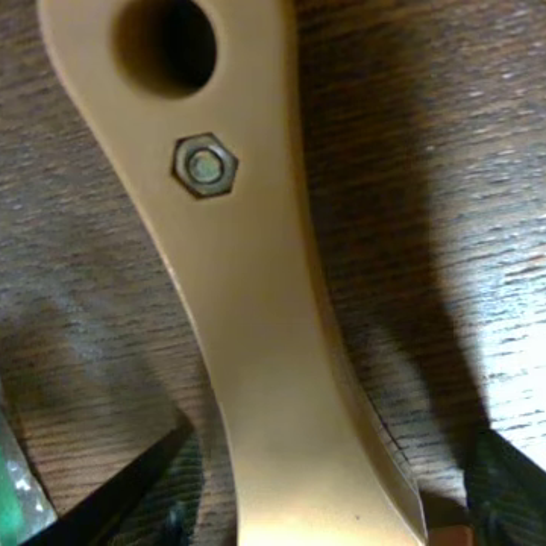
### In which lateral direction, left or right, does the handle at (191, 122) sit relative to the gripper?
Left.

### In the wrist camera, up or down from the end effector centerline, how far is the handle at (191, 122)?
Up by 6.4 centimetres.

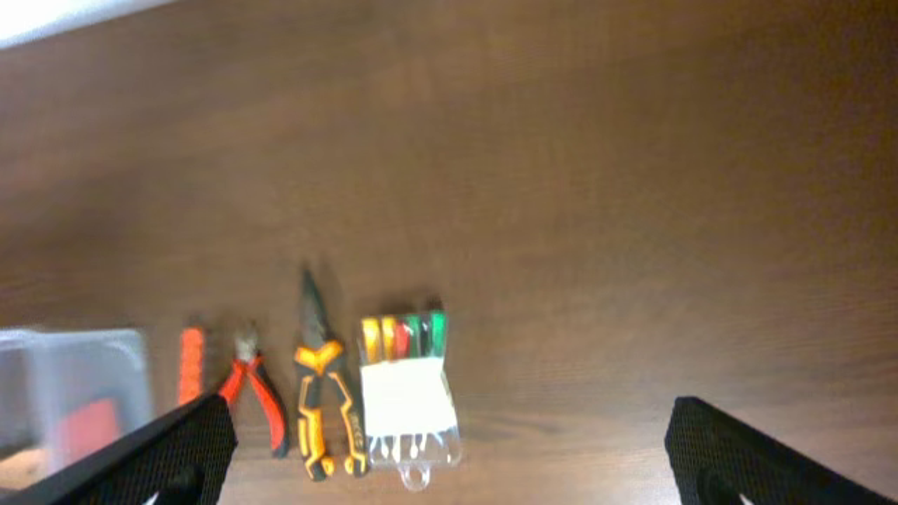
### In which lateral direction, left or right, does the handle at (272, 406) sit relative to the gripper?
Left.

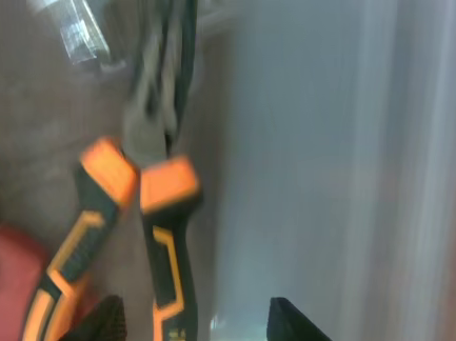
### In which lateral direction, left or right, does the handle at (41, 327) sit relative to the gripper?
Left.

